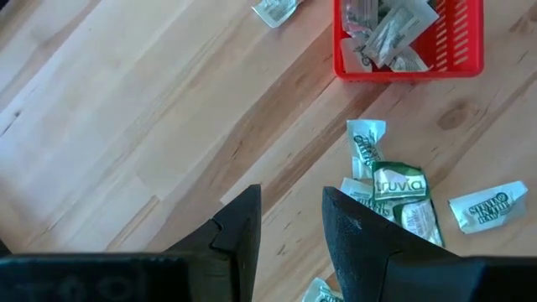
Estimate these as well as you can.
<question>If you kept only the pixel columns with index below width / 2, would the part of the red basket at (x=448, y=46) still be visible?
(A) no
(B) yes</question>
<answer>(A)</answer>
<question>If a tag for the gripper must sit beside it facing the green-labelled packet at (x=399, y=179), should it go on the gripper's left or right side?
(A) left
(B) right</question>
<answer>(B)</answer>
